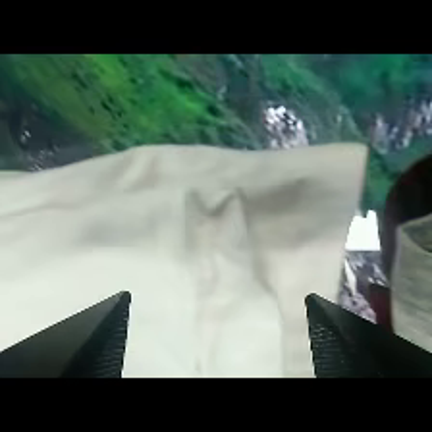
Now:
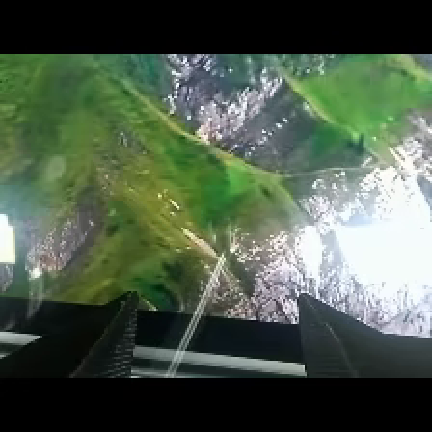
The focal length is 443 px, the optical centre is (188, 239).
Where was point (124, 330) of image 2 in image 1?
on the gripper
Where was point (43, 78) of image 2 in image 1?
out of view
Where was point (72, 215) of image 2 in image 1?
out of view
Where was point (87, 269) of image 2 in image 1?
out of view
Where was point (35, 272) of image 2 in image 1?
out of view
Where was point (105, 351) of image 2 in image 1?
on the gripper
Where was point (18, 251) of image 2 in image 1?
out of view
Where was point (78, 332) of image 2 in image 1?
on the gripper
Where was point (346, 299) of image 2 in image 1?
out of view
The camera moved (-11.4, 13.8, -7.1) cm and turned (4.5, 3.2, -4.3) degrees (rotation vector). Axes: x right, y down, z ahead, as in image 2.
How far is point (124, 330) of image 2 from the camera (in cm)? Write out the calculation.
Same point in image 1: it moves with the camera, so can't triangulate
Depth: about 14.7 cm
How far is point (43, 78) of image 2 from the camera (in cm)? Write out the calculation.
Same point in image 1: out of view, so can't triangulate
Depth: about 41.0 cm
